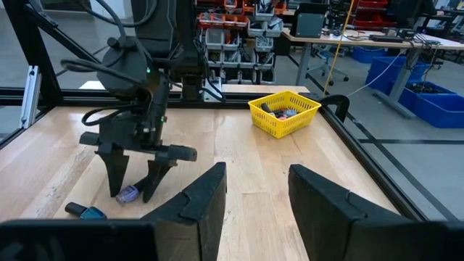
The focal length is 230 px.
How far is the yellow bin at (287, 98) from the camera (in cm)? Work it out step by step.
Actual span ≈ 17.2 cm
Opposite edges: (254, 123), (317, 103)
Span in the image = √((317 - 254)² + (123 - 103)²) = 66 px
Depth = focal length × actual span / span in the image = 230 × 17.2 / 66 = 59.9 cm
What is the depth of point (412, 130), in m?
2.35
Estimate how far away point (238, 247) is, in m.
0.31
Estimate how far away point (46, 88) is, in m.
0.58
